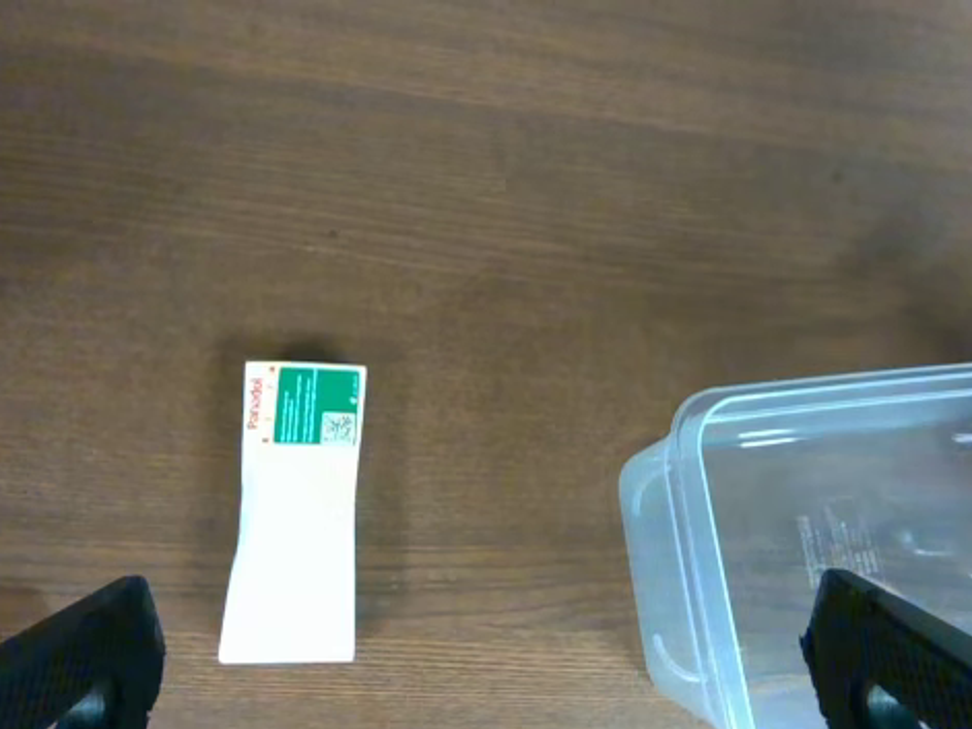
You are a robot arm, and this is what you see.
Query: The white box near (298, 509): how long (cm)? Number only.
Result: 12.0
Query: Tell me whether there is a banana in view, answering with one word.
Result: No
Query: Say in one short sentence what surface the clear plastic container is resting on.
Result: The clear plastic container is on a brown wooden surface.
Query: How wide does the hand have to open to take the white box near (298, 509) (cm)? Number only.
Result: 4.6
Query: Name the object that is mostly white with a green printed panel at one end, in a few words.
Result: A Panadol box
